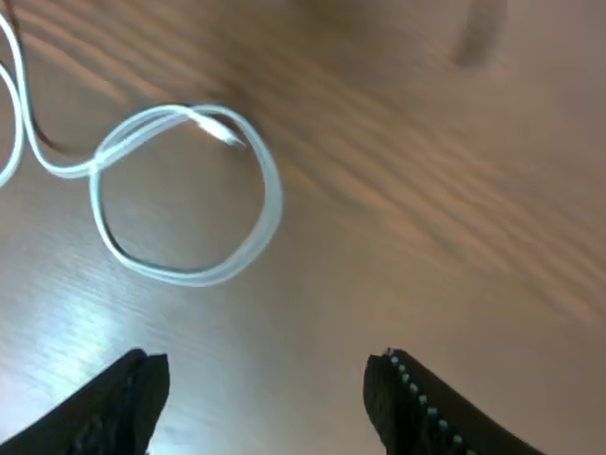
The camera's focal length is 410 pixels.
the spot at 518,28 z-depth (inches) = 12
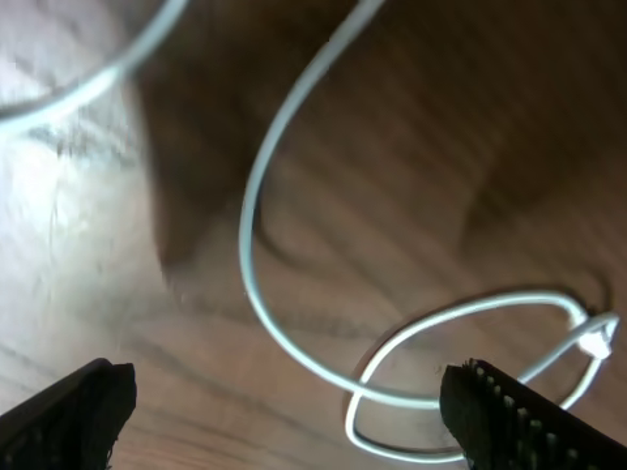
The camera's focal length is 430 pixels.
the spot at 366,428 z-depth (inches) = 7
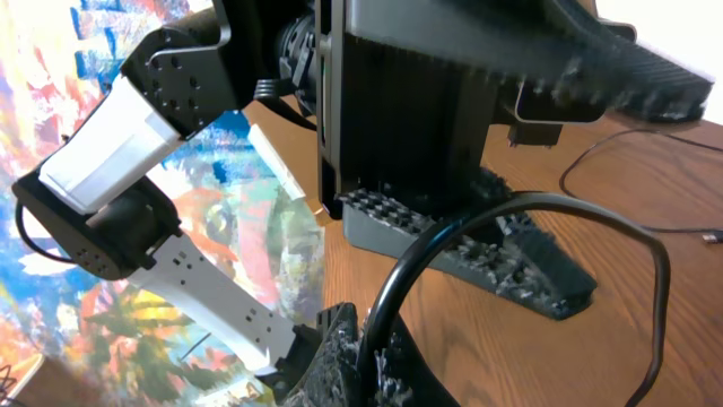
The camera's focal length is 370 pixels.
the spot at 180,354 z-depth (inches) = 51
